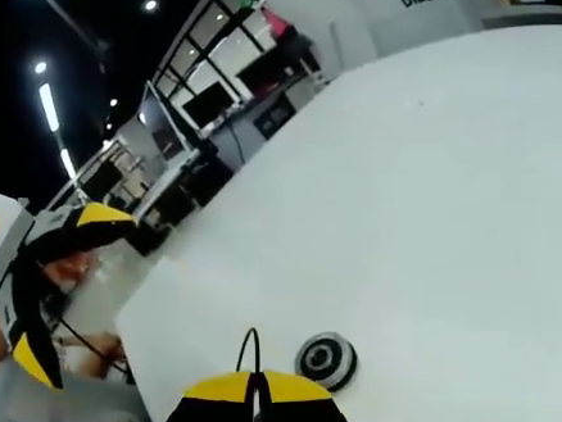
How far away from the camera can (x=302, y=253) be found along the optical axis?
11.44 inches

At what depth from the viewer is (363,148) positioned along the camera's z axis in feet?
1.299

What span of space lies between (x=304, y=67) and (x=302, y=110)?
169.4cm

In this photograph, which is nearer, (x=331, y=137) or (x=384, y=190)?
(x=384, y=190)

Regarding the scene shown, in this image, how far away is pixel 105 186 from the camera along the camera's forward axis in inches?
122.61

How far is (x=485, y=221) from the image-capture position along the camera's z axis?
176 millimetres

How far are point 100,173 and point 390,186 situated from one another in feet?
12.449

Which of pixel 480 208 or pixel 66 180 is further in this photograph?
pixel 66 180

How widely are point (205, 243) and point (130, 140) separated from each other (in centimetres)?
522.8

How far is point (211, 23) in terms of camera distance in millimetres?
3083

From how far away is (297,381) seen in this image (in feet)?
0.275

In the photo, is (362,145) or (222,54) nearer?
(362,145)

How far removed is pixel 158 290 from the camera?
1.459ft

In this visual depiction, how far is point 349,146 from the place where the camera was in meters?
0.429

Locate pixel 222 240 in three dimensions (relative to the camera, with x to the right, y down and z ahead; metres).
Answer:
(-0.096, 0.049, 0.440)

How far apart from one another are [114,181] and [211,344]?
3691 mm

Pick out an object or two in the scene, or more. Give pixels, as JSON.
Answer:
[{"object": "thin rubber ring", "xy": [248, 354]}]

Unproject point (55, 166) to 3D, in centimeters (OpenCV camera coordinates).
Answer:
(-398.8, -93.6, 359.7)
